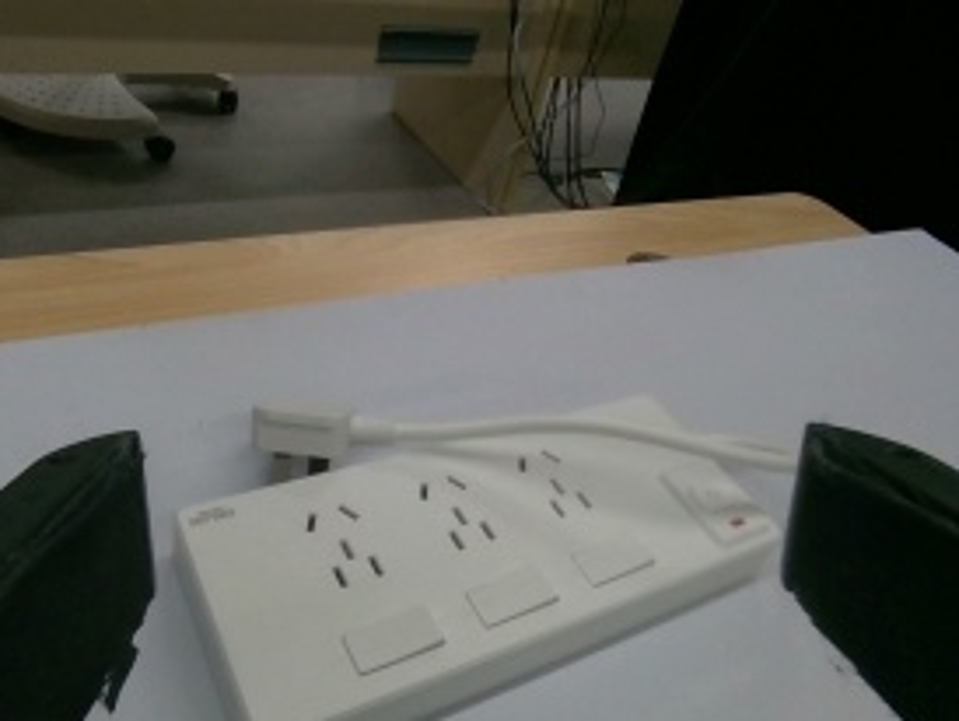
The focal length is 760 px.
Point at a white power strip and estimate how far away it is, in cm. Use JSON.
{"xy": [400, 579], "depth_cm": 24.6}
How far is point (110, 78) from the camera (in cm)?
170.6
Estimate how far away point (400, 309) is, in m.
0.396
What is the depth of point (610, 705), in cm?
25.4
